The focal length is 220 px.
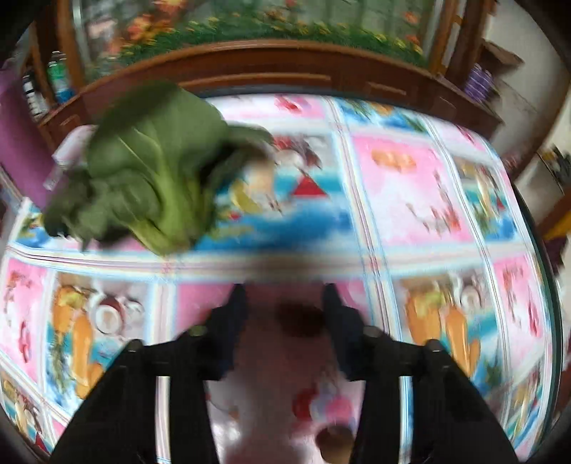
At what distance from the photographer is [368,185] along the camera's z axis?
17.7cm

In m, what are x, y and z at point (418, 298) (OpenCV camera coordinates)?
(0.096, 0.045, 0.130)

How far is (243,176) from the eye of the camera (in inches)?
6.95

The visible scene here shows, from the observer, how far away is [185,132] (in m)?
0.099

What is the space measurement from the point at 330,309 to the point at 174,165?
4.23 inches

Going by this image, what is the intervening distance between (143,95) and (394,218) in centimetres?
19.3

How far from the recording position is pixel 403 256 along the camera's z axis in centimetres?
14.6

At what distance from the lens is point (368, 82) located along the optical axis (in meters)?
0.752

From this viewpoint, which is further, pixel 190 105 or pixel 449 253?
pixel 449 253

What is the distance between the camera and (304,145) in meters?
0.193

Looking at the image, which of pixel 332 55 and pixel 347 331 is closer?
pixel 347 331

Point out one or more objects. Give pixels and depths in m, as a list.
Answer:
- dark date [301, 319]: 0.122 m
- table [410, 199]: 0.174 m

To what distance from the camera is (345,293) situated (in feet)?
0.431

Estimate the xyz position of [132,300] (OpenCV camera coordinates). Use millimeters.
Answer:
(-102, 44, 119)

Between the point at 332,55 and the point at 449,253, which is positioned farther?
the point at 332,55

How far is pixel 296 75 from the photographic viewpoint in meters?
0.731

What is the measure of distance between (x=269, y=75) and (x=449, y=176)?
2.703 ft

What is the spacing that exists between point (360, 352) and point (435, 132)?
29.4 cm
